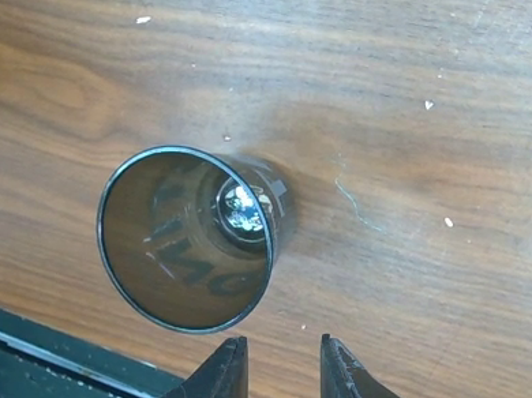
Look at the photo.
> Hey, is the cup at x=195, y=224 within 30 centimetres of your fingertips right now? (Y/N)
Y
